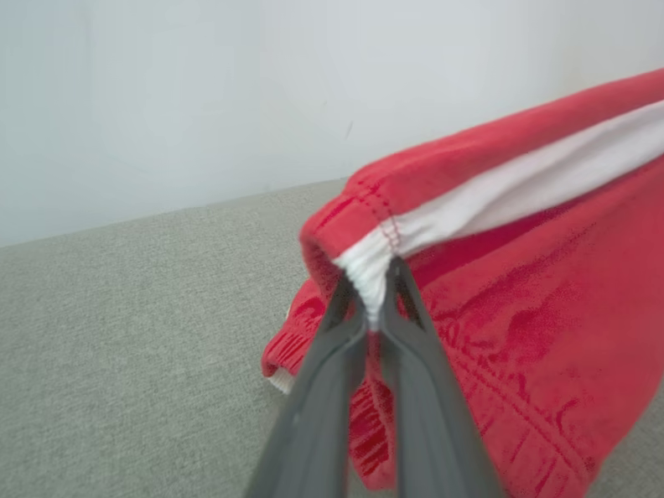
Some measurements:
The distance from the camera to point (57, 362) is 19.6 centimetres.
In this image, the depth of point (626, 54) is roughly 65.4 centimetres.
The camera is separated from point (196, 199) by 49.1 centimetres.
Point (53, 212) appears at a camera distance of 43.7 centimetres.
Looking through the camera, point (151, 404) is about 17.4 centimetres away.
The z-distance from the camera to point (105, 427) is 16.7 centimetres.
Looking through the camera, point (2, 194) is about 41.1 centimetres away.
